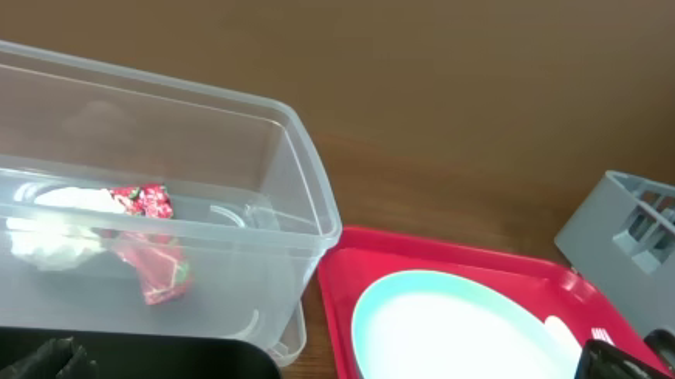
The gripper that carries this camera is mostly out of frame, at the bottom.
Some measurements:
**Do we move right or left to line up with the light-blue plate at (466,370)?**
Right.

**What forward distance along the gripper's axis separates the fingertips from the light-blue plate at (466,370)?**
19 centimetres.

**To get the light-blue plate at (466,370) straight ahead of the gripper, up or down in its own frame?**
Down.

